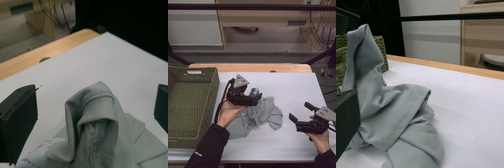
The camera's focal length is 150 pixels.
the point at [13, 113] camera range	6.8 cm
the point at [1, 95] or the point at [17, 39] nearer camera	the point at [1, 95]
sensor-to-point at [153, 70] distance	40.3 cm
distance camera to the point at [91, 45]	47.6 cm
